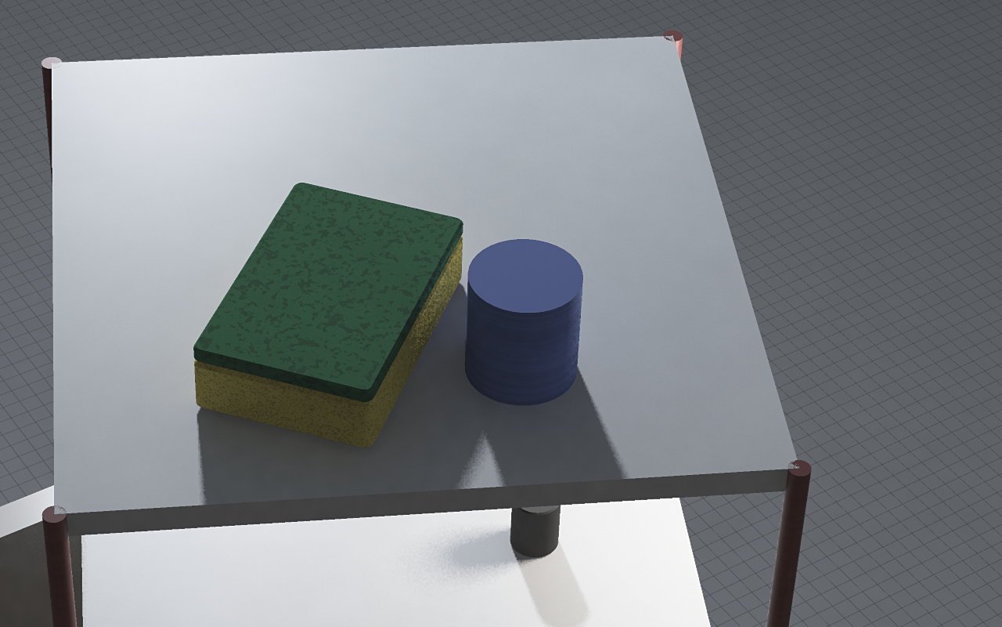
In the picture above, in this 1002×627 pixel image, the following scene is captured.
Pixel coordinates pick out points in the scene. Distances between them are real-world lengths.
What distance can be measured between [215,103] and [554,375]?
8.79 inches

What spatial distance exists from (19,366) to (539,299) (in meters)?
1.906

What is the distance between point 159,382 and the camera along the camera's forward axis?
3.390 feet

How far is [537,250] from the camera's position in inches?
40.48

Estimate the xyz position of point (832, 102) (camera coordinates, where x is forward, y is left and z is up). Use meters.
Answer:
(3.236, -0.379, 0.241)

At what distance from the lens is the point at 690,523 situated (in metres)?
2.707

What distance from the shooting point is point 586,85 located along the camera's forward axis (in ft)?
3.881

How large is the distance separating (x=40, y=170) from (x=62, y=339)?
6.809 feet

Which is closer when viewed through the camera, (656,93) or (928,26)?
(656,93)

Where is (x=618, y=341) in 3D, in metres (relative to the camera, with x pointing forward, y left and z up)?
(1.059, -0.044, -0.010)

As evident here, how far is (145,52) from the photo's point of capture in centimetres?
326.5

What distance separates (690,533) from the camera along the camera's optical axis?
8.851 ft

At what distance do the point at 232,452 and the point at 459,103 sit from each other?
227 millimetres

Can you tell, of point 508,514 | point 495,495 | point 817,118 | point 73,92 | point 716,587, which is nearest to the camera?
point 495,495

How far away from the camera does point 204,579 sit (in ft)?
3.973

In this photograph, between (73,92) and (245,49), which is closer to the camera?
(73,92)

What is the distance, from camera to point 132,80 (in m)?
1.174

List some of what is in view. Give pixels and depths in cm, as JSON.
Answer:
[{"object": "cylinder", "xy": [523, 321], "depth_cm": 100.4}]
